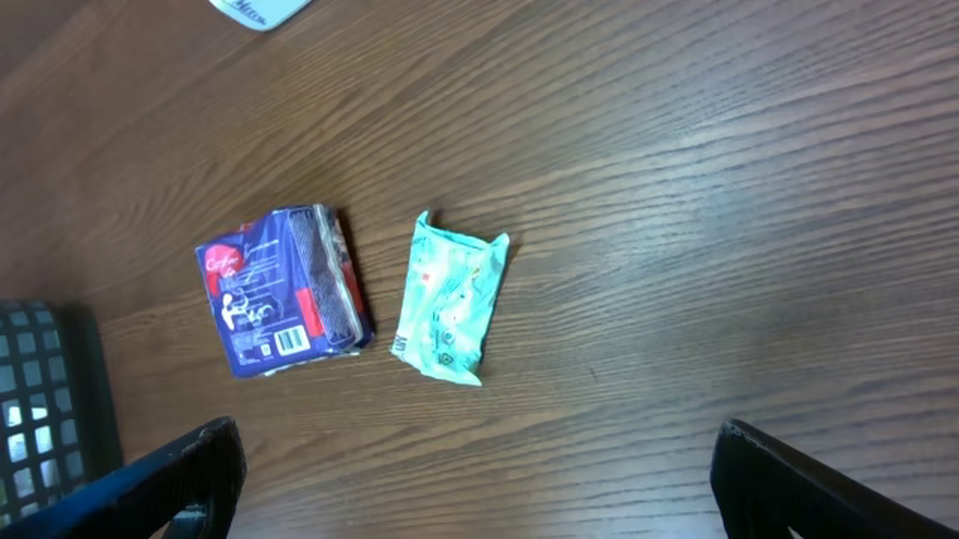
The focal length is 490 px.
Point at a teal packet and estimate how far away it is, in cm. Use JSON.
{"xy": [450, 300], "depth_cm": 34.4}
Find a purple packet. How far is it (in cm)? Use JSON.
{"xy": [286, 292], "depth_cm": 37.8}
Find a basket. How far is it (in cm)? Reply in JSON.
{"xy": [45, 421], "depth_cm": 52.3}
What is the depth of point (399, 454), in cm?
40.5
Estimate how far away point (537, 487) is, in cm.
35.3
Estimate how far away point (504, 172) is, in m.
0.353
